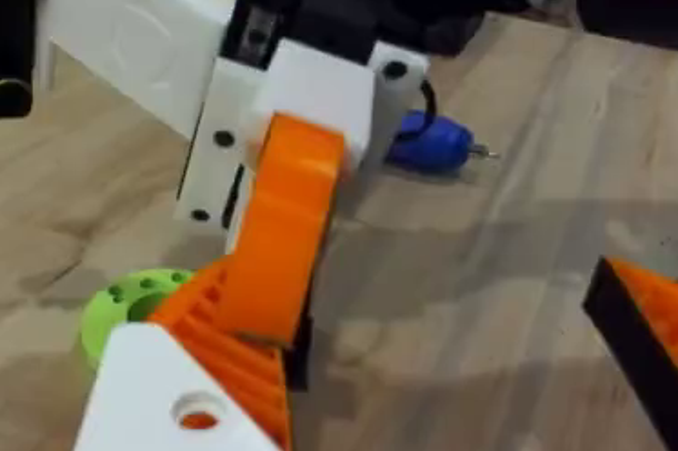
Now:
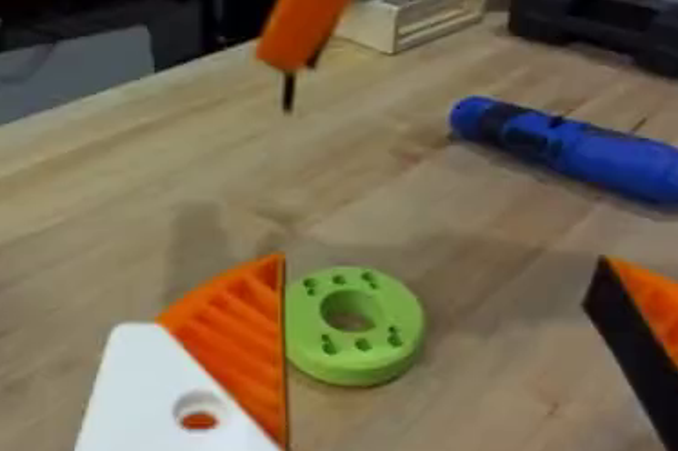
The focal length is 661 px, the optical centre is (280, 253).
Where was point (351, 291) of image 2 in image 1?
[163, 297]
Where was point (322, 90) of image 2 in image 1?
[108, 87]
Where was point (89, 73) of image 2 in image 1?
out of view
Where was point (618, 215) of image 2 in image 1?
[405, 184]
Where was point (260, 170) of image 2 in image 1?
[48, 180]
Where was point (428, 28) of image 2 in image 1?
hidden
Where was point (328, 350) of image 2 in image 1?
hidden
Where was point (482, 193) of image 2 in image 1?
hidden
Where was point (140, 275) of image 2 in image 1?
out of view
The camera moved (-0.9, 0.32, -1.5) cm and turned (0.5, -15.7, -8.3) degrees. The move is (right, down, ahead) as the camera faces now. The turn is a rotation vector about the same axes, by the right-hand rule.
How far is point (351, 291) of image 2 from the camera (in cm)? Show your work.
In image 1: (163, 297)
Lens distortion: small
Without the rotation = (163, 297) rotated by (-0.5, 15.7, 8.3) degrees = (339, 298)
Disparity in x = 339 - 351 = -12 px
Pixels from centre = 339 - 280 = 59 px
Depth = (focal length × move right - pixels from centre × move ahead) / disparity = (661 × (-0.9) - 59 × (-1.5)) / (-12) = (-594.9 - (-88.5)) / (-12) = -506.4 / (-12) = 42.2 cm
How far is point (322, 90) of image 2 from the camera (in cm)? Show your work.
In image 1: (108, 87)
Lens distortion: small
Without the rotation = (108, 87) rotated by (-0.5, 15.7, 8.3) degrees = (317, 88)
Disparity in x = 317 - 322 = -5 px, too small to triangulate
Depth ≈ 69.9 cm
